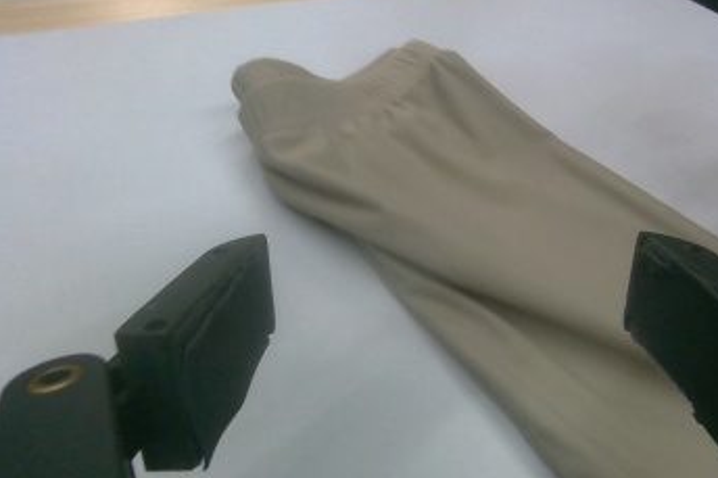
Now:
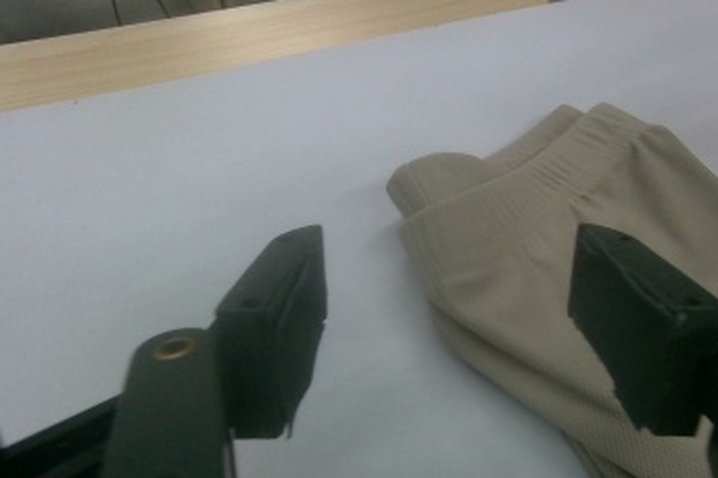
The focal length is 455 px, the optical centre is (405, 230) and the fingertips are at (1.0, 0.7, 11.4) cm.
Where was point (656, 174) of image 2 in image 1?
[449, 85]
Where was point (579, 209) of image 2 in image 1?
[391, 111]
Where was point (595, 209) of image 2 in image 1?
[404, 111]
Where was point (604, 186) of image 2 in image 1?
[411, 95]
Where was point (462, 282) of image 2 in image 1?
[278, 138]
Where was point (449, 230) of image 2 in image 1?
[268, 104]
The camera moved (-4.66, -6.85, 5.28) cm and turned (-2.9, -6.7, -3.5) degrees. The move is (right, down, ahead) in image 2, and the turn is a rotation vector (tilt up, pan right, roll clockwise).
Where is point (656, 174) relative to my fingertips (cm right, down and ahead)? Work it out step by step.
Match in image 1: (449, 85)
Lens distortion: small
With the camera's turn undone = (449, 85) rotated by (2.9, 6.7, 3.5) degrees = (515, 61)
Shift in x = 515 - 656 = -141 px
Pixels from centre = 515 - 405 = 110 px
Depth = (focal length × move right - pixels from centre × move ahead) / shift = (455 × (-4.66) - 110 × 5.28) / (-141) = (-2120.3 - 580.8) / (-141) = -2701.1 / (-141) = 19.2 cm
Right of the camera = (x - centre x) × depth / focal length = (656 - 405) × 19.2 / 455 = 10.6 cm
Down from the camera = (y - centre y) × depth / focal length = (174 - 230) × 19.2 / 455 = -2.4 cm
From the fingertips = (right, down, depth) - fingertips = (10.6, -2.4, 19.2) - (1.0, 0.7, 11.4) = (9.6, -3.1, 7.8) cm
Would closing now pinch that exact spot? no
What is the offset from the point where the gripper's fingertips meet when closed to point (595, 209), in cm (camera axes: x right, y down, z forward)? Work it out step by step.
Match in image 1: (404, 111)
Lens distortion: small
With the camera's turn undone = (404, 111) rotated by (2.9, 6.7, 3.5) degrees = (466, 87)
Shift in x = 466 - 595 = -129 px
Pixels from centre = 466 - 405 = 61 px
Depth = (focal length × move right - pixels from centre × move ahead) / shift = (455 × (-4.66) - 61 × 5.28) / (-129) = (-2120.3 - 322.08) / (-129) = -2442.38 / (-129) = 18.9 cm
Right of the camera = (x - centre x) × depth / focal length = (595 - 405) × 18.9 / 455 = 7.9 cm
Down from the camera = (y - centre y) × depth / focal length = (209 - 230) × 18.9 / 455 = -0.9 cm
From the fingertips = (right, down, depth) - fingertips = (7.9, -0.9, 18.9) - (1.0, 0.7, 11.4) = (6.9, -1.6, 7.5) cm
Would closing now pinch that exact spot? no
